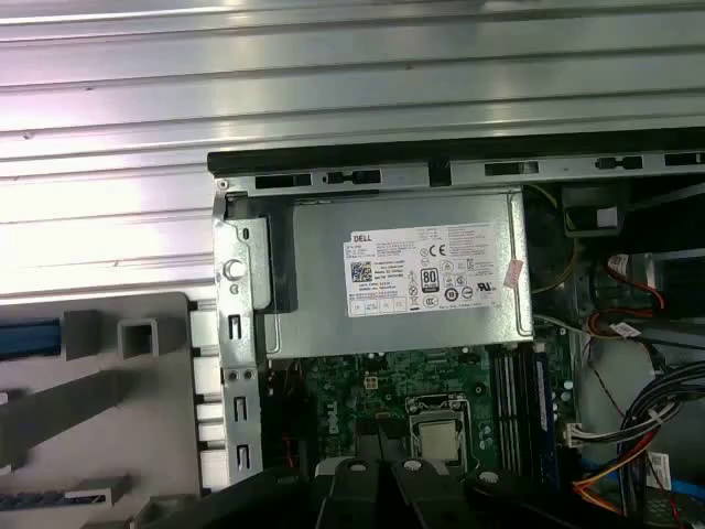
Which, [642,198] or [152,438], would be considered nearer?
[642,198]

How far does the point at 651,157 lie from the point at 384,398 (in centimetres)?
24.8

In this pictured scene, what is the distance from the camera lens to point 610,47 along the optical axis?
15.24 inches

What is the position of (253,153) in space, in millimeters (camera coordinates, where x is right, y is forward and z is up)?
(-46, 207, 55)

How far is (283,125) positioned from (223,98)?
0.190ft

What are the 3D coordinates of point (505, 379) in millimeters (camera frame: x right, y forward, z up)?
(127, 358, -89)

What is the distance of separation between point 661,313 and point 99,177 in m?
0.454

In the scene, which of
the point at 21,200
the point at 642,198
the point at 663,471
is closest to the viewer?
the point at 642,198

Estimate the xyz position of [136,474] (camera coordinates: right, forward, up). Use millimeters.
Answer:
(-179, 360, -169)

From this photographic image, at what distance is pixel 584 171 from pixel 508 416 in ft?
0.723

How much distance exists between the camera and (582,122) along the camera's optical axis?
0.385m

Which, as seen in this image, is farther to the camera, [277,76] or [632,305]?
[277,76]

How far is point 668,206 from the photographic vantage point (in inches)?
10.71

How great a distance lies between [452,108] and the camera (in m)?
0.383

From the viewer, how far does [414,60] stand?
383 millimetres

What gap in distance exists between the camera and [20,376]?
0.356 metres

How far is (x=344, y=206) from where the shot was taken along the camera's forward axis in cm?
22.0

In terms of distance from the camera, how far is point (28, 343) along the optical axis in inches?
11.58

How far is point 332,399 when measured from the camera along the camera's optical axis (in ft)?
1.174

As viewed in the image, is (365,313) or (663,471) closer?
(365,313)

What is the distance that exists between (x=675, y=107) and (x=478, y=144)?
301 millimetres

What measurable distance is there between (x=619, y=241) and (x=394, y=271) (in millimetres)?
199

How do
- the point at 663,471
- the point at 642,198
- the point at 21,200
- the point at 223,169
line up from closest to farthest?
the point at 223,169 < the point at 642,198 < the point at 663,471 < the point at 21,200
